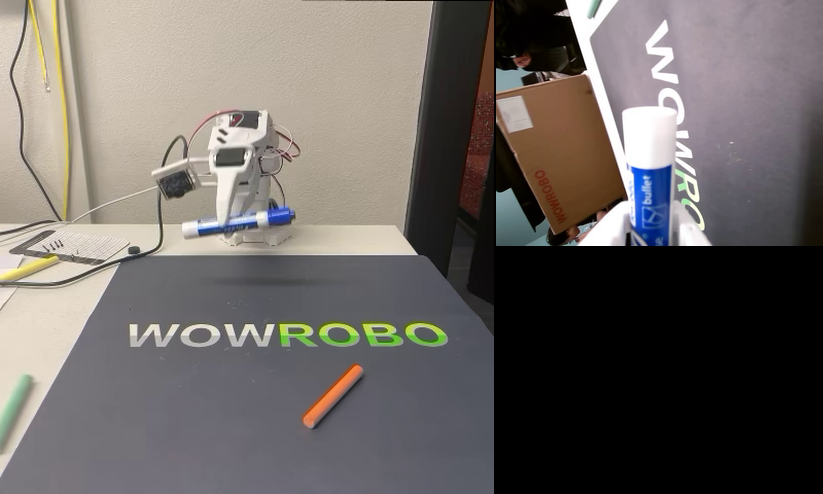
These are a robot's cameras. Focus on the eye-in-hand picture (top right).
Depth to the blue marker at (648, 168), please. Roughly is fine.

0.07 metres

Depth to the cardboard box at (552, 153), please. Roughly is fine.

0.46 metres

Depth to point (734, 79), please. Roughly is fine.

0.11 metres

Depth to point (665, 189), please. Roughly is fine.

0.08 metres

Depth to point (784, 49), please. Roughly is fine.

0.09 metres

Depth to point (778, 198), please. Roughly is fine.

0.11 metres

